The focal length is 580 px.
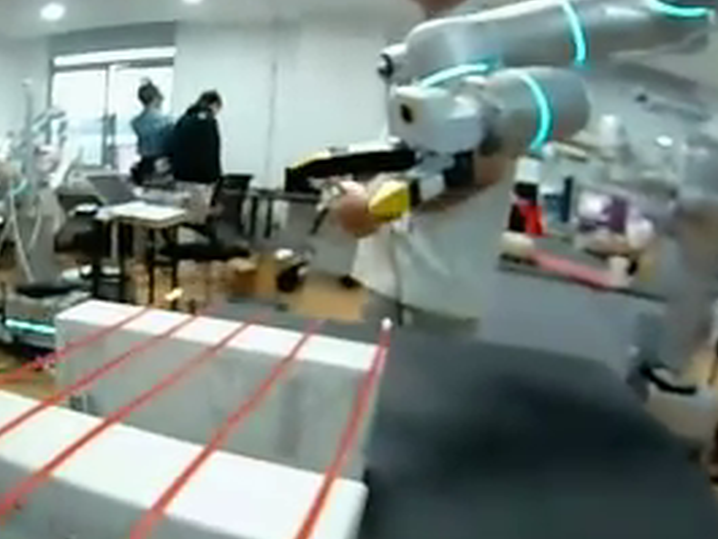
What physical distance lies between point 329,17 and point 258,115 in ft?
3.729

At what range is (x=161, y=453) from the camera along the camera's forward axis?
252 millimetres

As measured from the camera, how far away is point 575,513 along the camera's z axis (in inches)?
17.52

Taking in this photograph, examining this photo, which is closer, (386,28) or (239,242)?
(239,242)

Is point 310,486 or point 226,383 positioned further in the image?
point 226,383

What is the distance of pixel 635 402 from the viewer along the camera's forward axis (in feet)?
2.434

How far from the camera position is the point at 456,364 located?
0.807m

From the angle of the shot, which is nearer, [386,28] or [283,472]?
[283,472]

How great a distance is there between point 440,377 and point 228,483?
1.748 feet

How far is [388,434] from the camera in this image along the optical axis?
55.5 centimetres

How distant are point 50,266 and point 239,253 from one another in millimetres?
1096

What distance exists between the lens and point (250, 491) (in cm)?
23.2

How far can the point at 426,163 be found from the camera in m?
0.595

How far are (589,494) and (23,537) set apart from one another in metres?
0.468

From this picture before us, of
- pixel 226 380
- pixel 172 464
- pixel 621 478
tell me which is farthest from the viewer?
pixel 621 478

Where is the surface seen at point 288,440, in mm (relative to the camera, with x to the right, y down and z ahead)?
(-53, 133, 434)

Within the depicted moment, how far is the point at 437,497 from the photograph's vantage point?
17.71 inches

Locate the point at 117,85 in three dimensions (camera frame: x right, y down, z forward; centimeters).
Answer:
(-234.9, -195.5, 529.5)

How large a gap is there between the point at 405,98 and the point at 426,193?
4.42 inches

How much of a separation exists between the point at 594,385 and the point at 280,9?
4769 millimetres

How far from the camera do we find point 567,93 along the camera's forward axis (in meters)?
0.671

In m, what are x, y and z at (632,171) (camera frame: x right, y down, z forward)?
(1.184, -0.437, 2.244)

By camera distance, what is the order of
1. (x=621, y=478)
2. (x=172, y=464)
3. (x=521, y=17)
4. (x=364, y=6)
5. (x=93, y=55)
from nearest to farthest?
(x=172, y=464), (x=621, y=478), (x=521, y=17), (x=364, y=6), (x=93, y=55)
